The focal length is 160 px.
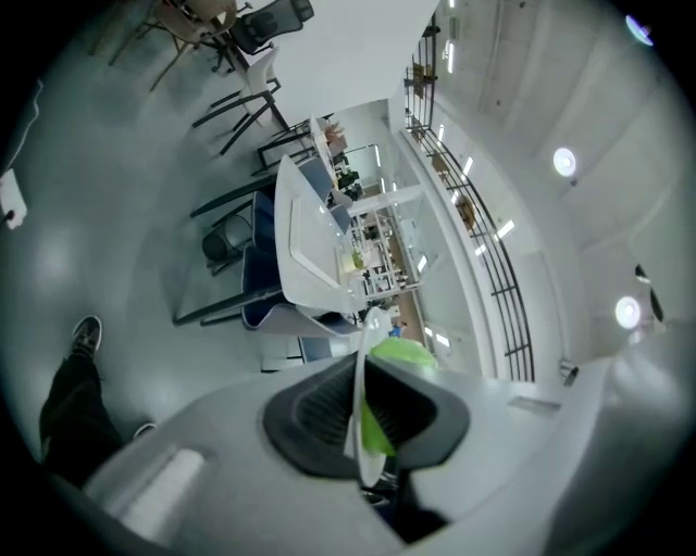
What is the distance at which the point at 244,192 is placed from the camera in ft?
2.231

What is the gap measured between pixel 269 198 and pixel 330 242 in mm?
528

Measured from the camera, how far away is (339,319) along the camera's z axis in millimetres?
874

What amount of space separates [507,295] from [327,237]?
12.562ft

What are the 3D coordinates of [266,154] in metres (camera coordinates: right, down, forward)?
(-1.142, -1.599, 1.708)

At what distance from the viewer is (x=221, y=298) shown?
0.885 metres

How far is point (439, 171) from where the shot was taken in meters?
3.590

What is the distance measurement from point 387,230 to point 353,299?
2.920m

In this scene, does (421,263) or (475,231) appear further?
(421,263)

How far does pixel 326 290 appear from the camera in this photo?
0.708 meters

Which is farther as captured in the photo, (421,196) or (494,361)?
(421,196)

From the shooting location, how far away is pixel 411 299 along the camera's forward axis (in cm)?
559.4

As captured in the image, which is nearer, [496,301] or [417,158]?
[496,301]

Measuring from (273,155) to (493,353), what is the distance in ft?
16.175

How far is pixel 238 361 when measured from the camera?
87.3 centimetres

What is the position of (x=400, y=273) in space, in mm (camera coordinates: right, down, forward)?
(971, -72, 3360)

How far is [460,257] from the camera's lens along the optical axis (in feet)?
9.456

